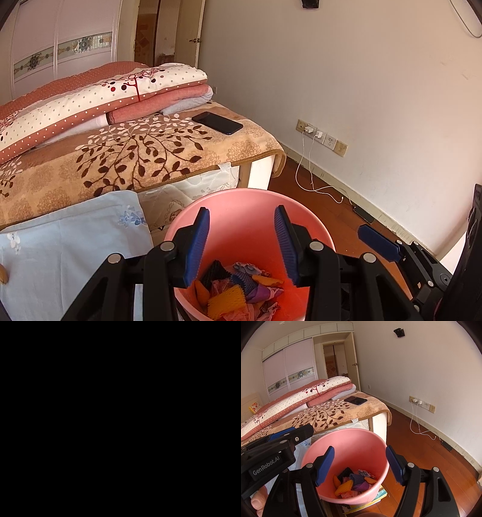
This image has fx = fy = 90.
viewer distance to the black phone at x=355, y=400	54.5cm
viewer distance to the wooden floor at x=429, y=456	64.3cm
the pink plastic bin at x=346, y=438 depth value	30.1cm
